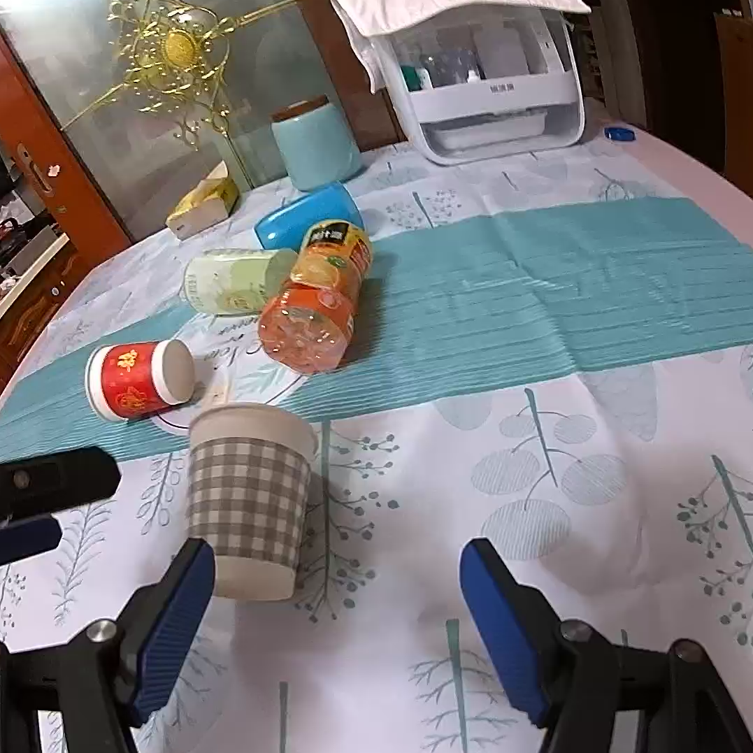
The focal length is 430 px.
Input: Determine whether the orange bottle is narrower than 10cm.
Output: yes
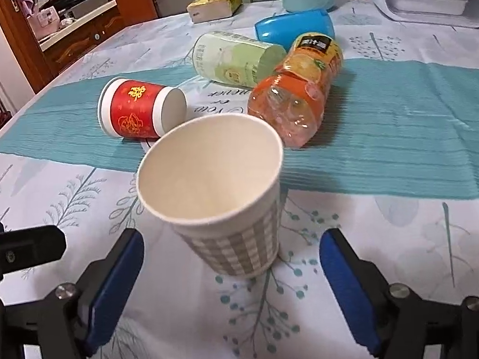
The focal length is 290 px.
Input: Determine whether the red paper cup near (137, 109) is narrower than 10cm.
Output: yes
